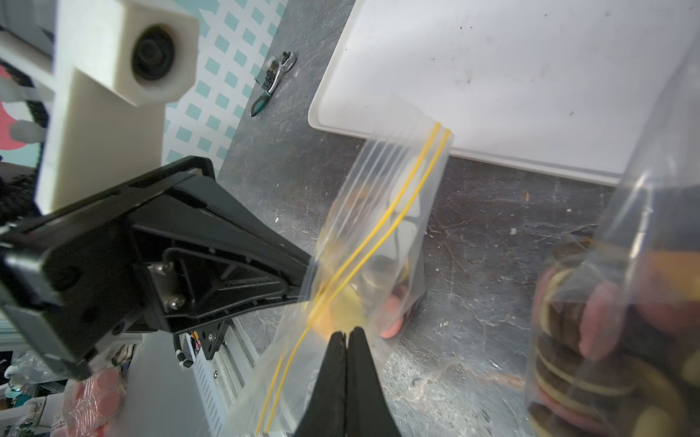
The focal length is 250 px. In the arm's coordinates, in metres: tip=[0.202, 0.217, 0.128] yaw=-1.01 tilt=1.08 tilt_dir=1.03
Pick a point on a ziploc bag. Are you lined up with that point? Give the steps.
Ziploc bag: pixel (613, 365)
Going straight down, the gripper lands at: (452, 344)
Error right in the picture ≈ 0.077 m
Error up in the picture ≈ -0.003 m
Picture right, in the arm's axes = (cos(yaw), sin(yaw)) = (cos(-1.01), sin(-1.01)) = (0.532, -0.847)
Picture up, in the arm's axes = (-sin(yaw), cos(yaw)) = (0.847, 0.532)
Move = error right · picture right + error up · picture up = 0.077 · (0.532, -0.847) + (-0.003) · (0.847, 0.532) = (0.038, -0.067) m
Target = tip + move = (0.202, 0.217) + (0.038, -0.067) = (0.240, 0.150) m
Length of the move = √(0.038² + (-0.067)²) = 0.077 m
Lined up (within 0.02 m)? 0.077 ≥ 0.02, so no
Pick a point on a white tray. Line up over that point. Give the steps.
White tray: pixel (543, 78)
Going straight down, the gripper lands at: (452, 344)
Error right in the picture ≈ 0.099 m
Error up in the picture ≈ 0.168 m
Picture right, in the arm's axes = (cos(yaw), sin(yaw)) = (cos(-1.01), sin(-1.01)) = (0.532, -0.847)
Picture up, in the arm's axes = (-sin(yaw), cos(yaw)) = (0.847, 0.532)
Move = error right · picture right + error up · picture up = 0.099 · (0.532, -0.847) + 0.168 · (0.847, 0.532) = (0.195, 0.006) m
Target = tip + move = (0.202, 0.217) + (0.195, 0.006) = (0.397, 0.223) m
Length of the move = √(0.195² + 0.006²) = 0.195 m
Lined up before moving (within 0.02 m)? 0.195 ≥ 0.02, so no
